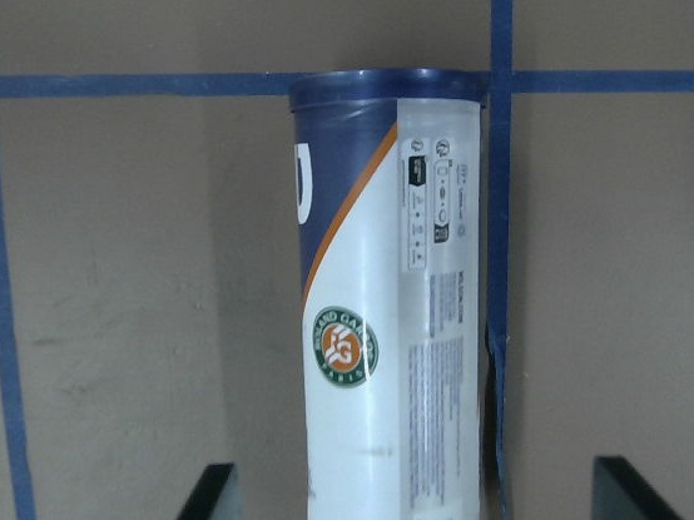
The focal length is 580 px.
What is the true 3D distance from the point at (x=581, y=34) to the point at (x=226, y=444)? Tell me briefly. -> approx 25.7cm
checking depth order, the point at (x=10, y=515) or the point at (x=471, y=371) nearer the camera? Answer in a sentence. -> That would be the point at (x=471, y=371).
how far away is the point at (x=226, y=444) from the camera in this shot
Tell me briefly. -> 29.1cm, roughly.
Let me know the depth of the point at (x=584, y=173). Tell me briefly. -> About 27.0cm.
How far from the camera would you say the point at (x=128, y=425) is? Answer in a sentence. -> The point at (x=128, y=425) sits about 29.0cm away.
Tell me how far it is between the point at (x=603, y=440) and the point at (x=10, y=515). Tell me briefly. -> Around 30.2cm.
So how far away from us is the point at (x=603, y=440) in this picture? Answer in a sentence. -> Its depth is about 29.0cm.
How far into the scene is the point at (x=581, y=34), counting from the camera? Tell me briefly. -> 26.0cm, roughly.
